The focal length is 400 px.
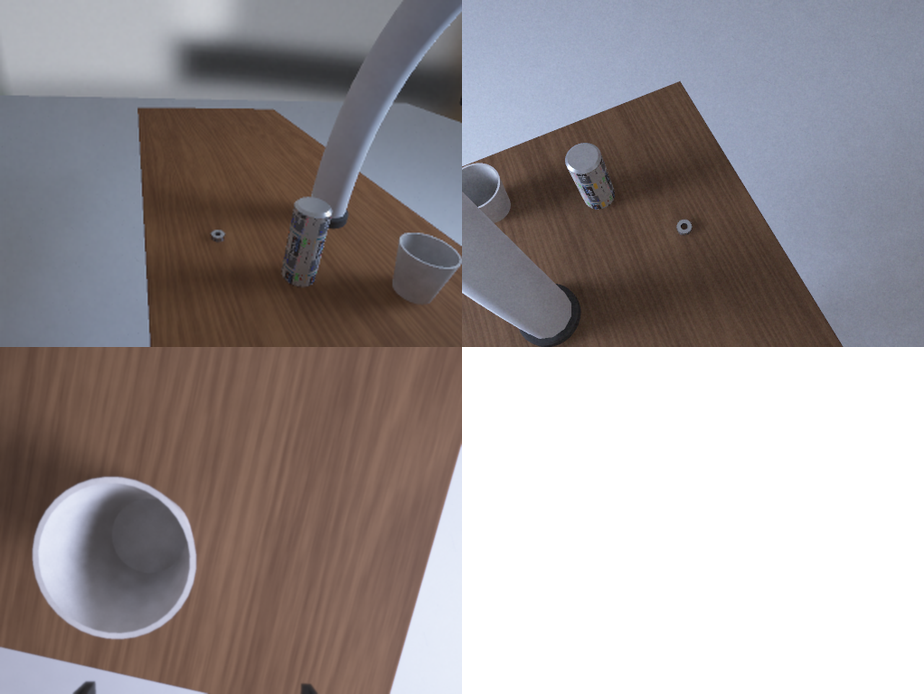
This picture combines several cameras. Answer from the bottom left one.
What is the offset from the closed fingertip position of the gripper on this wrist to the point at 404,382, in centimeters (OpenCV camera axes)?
(12.4, -13.9, 15.1)

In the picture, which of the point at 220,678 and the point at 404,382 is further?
the point at 220,678

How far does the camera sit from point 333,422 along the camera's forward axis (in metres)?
0.27

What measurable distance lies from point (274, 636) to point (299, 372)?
18.3 centimetres

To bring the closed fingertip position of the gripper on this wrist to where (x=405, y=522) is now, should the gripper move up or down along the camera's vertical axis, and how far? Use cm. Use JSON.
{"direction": "up", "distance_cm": 4.7}

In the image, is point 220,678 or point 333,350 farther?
point 220,678

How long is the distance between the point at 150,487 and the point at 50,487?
0.12m

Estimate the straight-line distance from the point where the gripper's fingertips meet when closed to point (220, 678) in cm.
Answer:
18.9

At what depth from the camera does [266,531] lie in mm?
280

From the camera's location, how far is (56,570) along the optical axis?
21.5cm

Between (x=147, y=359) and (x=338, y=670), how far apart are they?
25.4 centimetres

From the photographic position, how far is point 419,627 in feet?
3.65

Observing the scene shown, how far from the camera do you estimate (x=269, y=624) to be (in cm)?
28.7

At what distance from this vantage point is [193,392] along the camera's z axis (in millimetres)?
270

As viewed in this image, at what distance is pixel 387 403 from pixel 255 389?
88 mm

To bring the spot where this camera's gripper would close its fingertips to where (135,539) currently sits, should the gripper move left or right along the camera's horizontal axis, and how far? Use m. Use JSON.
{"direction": "left", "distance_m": 0.057}

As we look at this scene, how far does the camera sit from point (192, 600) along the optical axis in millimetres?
286

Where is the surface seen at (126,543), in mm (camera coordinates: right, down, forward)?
(-72, 16, 279)

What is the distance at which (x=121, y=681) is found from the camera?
1.15 m

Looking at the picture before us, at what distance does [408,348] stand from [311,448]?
9.0 centimetres

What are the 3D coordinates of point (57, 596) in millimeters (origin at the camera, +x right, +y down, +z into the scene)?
(-90, 39, 209)

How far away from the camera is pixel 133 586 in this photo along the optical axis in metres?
0.26

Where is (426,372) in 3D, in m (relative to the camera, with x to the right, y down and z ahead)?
(0.129, -0.097, 0.265)

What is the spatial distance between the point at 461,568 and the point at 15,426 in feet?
3.74
